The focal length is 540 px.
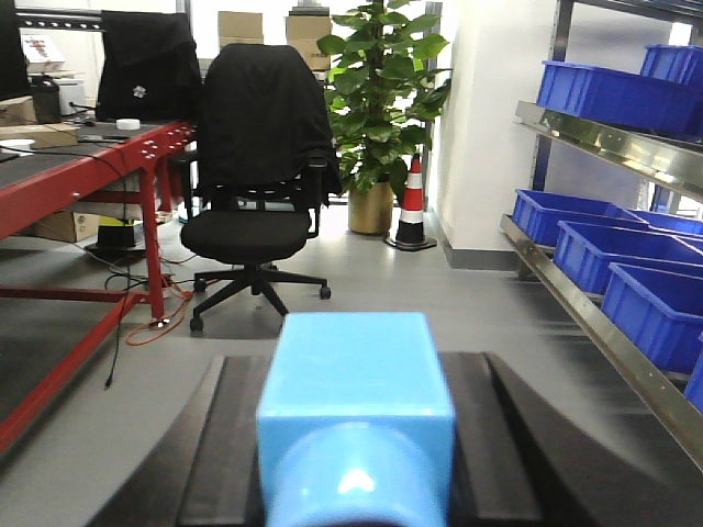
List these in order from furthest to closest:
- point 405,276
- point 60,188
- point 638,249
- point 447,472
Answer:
point 405,276
point 638,249
point 60,188
point 447,472

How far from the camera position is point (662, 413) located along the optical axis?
1.300 meters

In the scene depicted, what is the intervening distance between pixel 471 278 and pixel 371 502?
267.8 centimetres

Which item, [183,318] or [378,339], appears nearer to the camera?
[378,339]

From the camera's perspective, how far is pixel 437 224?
3.120 metres

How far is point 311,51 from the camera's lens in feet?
9.663

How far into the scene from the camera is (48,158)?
1623 millimetres

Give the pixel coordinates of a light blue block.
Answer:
[358,372]

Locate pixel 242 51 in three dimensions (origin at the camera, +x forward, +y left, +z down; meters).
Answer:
(2.309, 0.461, -0.822)

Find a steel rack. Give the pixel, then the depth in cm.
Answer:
[614,146], 161.2 cm

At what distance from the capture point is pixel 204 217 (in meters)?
2.222

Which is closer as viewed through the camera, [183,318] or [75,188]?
[75,188]

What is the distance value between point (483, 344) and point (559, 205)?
2.306ft

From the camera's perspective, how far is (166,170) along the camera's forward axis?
2.187 m

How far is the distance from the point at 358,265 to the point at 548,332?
39.35 inches

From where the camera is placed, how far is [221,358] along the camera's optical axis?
10.6cm

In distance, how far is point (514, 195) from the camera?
2.601 meters

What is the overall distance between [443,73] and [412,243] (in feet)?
3.161

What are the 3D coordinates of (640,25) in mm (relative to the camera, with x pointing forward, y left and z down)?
(2364, -1242, -946)
